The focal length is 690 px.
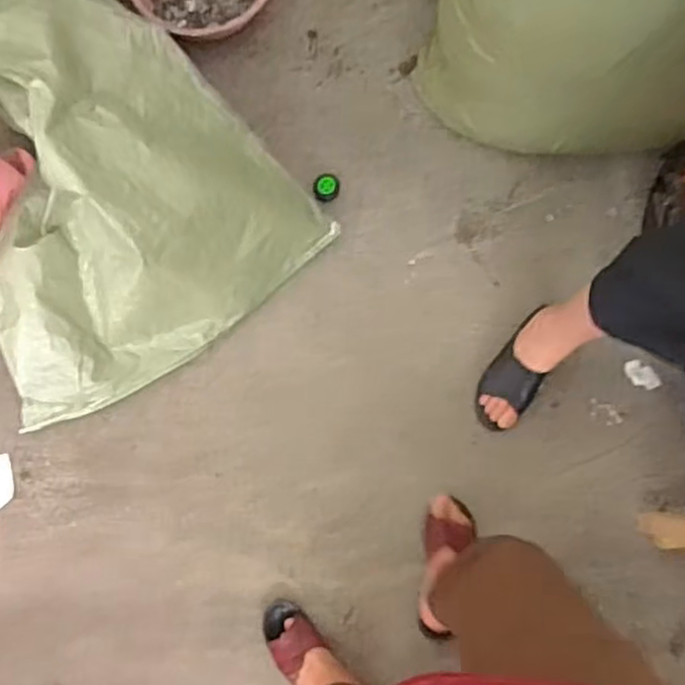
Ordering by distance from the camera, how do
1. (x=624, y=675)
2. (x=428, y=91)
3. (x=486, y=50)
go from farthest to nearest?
(x=428, y=91) → (x=486, y=50) → (x=624, y=675)

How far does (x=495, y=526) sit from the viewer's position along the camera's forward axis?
129.0cm

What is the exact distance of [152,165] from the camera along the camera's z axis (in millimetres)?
1111

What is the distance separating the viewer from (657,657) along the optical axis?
122.8cm

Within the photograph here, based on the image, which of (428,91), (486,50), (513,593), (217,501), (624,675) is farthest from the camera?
(428,91)

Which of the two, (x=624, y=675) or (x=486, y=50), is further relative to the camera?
(x=486, y=50)

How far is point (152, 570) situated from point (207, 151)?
75.2 cm

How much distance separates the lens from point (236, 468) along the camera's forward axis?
124.9cm

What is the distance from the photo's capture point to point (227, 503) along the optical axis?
4.068 feet

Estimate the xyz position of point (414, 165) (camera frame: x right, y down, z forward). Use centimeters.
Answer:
(12.0, -32.1, 138.4)

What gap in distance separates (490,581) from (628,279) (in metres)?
0.450

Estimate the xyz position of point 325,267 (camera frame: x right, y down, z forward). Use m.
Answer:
(-0.043, -0.135, 1.347)

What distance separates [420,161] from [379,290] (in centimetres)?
25.8

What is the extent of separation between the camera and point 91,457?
4.115ft

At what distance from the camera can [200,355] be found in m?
1.283

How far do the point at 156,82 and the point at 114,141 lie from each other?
0.140 meters

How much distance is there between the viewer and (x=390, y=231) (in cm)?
136.0

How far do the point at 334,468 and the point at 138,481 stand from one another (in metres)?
0.371

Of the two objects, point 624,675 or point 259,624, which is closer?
point 624,675

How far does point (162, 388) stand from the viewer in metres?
1.280

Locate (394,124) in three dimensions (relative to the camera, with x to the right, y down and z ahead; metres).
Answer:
(0.081, -0.398, 1.394)

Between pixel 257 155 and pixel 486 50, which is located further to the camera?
pixel 257 155

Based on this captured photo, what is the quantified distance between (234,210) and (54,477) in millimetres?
607
